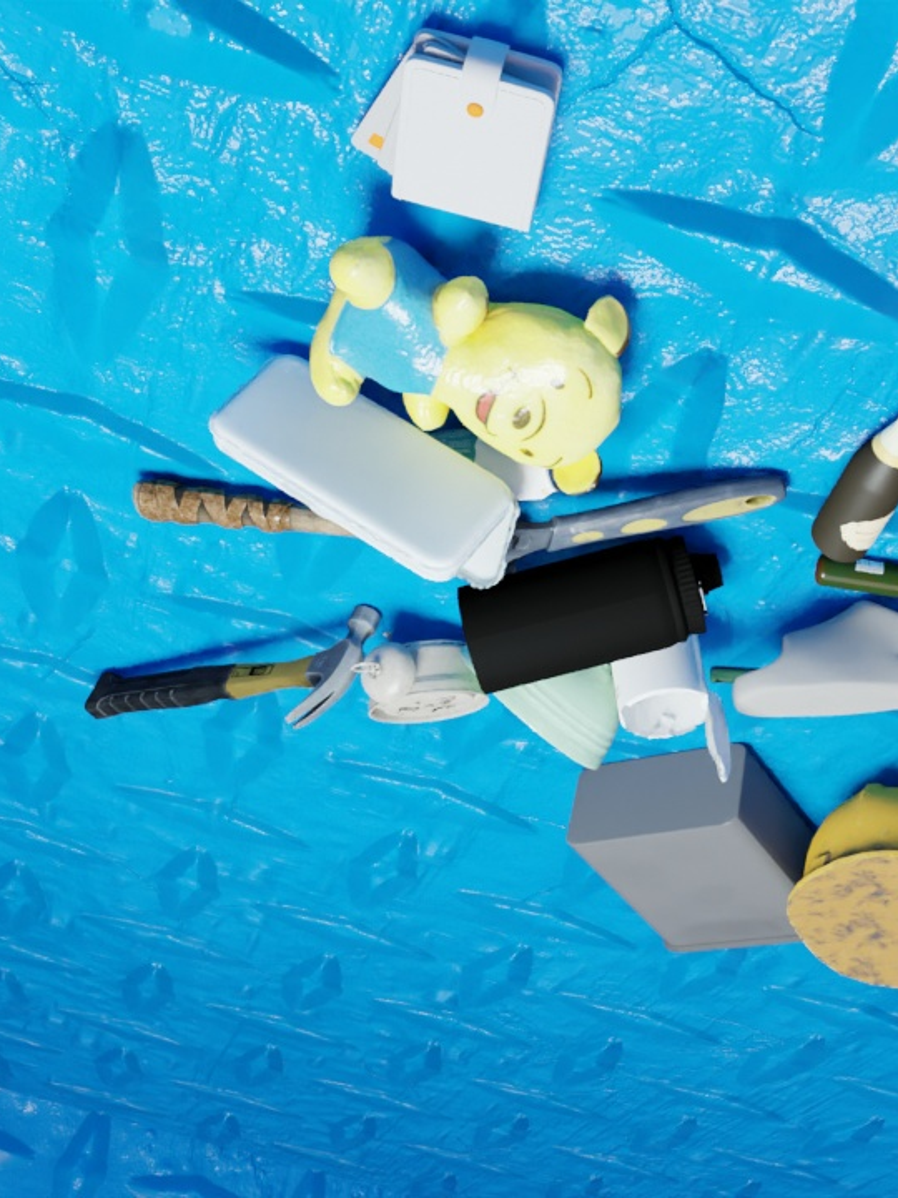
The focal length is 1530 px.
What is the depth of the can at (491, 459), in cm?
110.7
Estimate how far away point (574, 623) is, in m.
1.13
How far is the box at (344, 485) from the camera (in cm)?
108.5
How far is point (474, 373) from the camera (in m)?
0.96
